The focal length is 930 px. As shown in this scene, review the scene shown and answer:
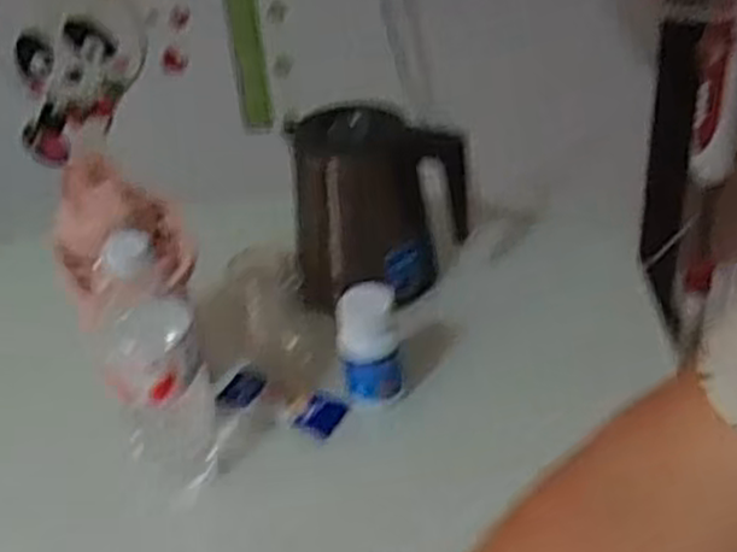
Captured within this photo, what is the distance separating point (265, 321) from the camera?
2.775 ft

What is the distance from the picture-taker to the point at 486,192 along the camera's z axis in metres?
1.774

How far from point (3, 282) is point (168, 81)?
2.217ft

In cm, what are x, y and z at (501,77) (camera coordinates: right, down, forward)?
(23.2, -34.7, 162.2)

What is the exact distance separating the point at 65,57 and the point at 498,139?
2.451ft

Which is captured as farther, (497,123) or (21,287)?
(497,123)

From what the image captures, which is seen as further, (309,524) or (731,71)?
(731,71)

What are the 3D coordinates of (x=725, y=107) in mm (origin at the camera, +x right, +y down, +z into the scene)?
(505, -238, 1297)

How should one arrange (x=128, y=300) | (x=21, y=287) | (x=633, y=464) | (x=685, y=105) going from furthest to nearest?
(x=685, y=105), (x=21, y=287), (x=128, y=300), (x=633, y=464)

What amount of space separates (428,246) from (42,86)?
976 millimetres

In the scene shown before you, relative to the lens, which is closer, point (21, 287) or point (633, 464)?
point (633, 464)

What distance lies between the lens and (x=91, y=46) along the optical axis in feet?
5.082

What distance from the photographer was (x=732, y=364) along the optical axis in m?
0.340

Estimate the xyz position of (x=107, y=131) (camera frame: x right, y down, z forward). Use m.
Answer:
(-0.467, -0.258, 1.701)

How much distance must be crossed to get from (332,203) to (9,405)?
1.225 feet

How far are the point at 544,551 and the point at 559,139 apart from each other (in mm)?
1381

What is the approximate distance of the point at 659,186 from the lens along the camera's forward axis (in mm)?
1596

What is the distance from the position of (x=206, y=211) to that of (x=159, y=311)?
0.735 feet

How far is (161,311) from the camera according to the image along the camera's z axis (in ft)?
2.314

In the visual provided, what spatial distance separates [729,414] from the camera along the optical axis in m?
0.339

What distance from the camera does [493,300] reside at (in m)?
0.995

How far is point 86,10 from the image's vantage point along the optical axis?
153.5 centimetres

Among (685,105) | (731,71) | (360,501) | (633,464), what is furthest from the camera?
(685,105)
